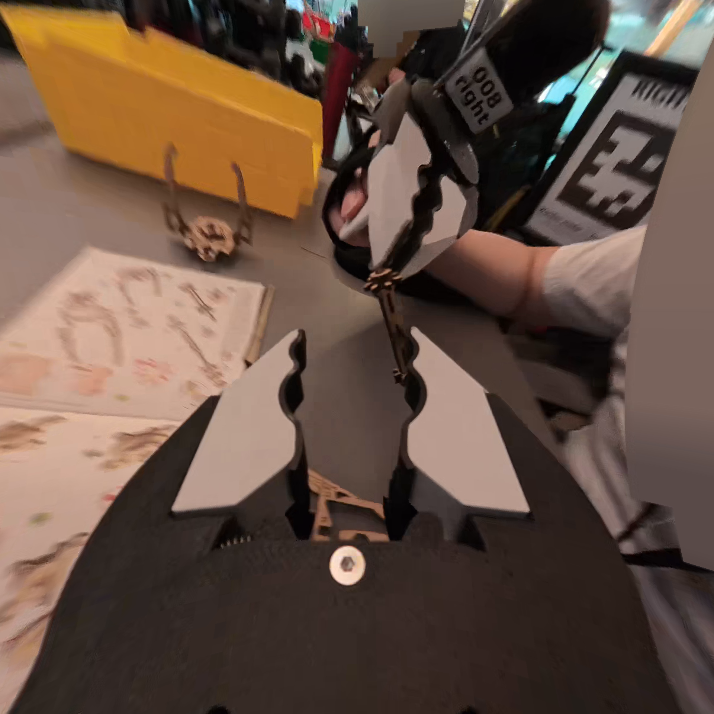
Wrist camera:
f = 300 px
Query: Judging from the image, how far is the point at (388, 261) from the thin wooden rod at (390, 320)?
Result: 0.028 m
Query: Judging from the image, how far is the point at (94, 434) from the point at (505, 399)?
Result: 0.319 m
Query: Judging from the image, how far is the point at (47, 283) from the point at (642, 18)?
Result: 7.394 m
